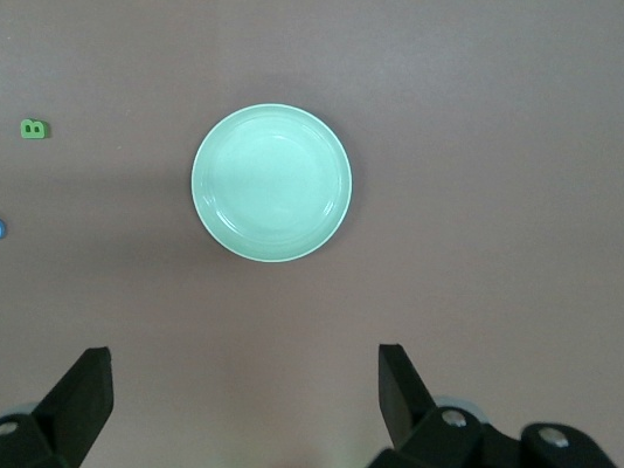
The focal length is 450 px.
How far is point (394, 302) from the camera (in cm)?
60.1
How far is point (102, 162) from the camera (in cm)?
58.9
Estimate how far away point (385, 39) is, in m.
0.547
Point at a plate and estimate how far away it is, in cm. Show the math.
Position in the image: (270, 172)
Opposite edges: (192, 183), (351, 183)
Size in pixels = 351 - 192 = 159 px
True size ≈ 19.8 cm
Depth = focal length * true size / size in pixels = 450 * 19.8 / 159 = 56.0 cm
